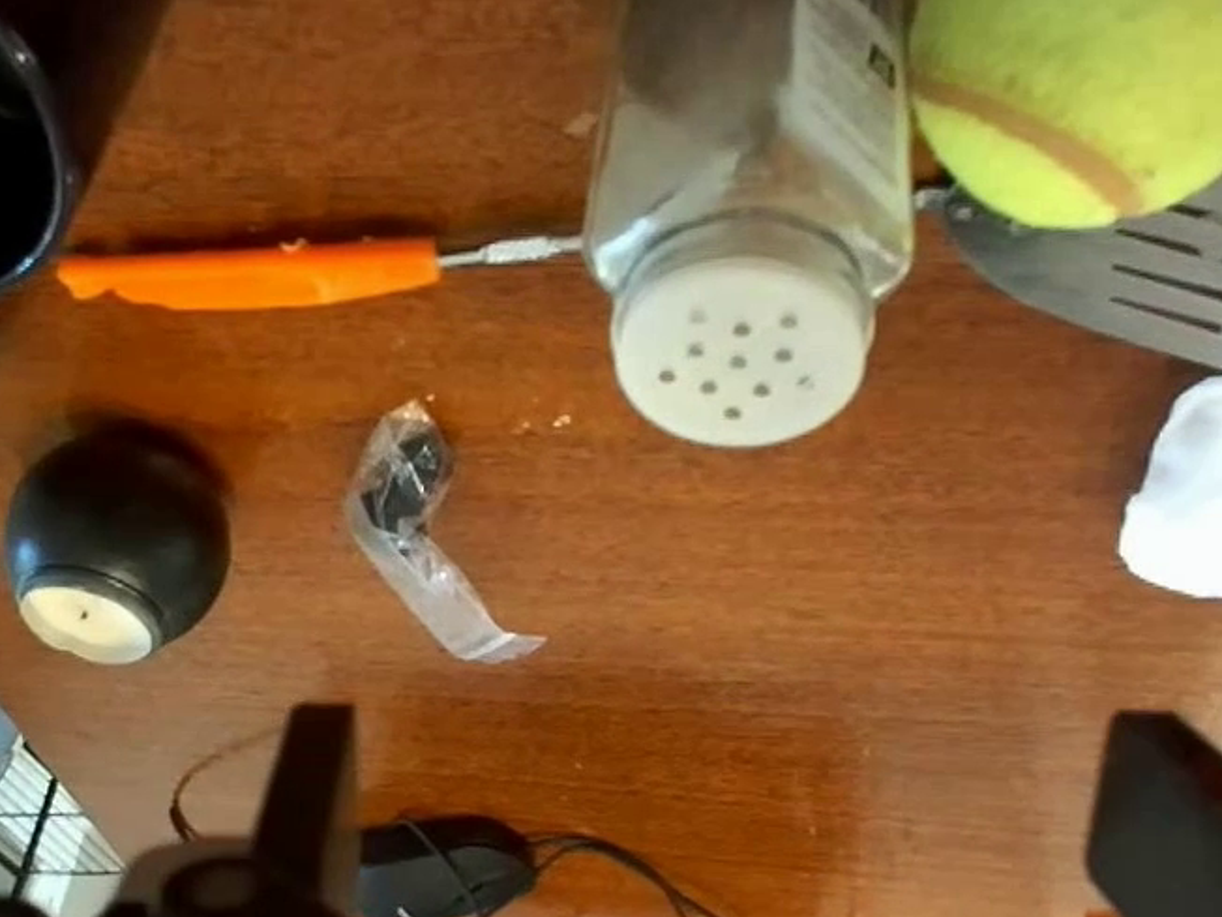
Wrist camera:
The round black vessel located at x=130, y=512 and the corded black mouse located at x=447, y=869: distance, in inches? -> approx. 10.6in
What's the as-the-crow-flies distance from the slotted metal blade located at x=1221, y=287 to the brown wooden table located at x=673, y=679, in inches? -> approx. 9.2in
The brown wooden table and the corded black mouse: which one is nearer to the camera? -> the brown wooden table
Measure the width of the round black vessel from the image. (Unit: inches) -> approx. 2.5in
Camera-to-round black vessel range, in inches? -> approx. 15.8in
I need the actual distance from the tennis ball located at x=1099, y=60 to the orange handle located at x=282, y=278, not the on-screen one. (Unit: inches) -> approx. 7.6in
